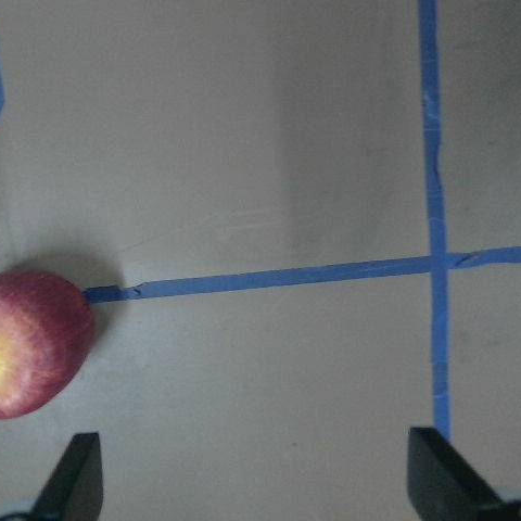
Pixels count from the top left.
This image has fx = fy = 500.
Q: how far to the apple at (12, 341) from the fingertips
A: 14.1 cm
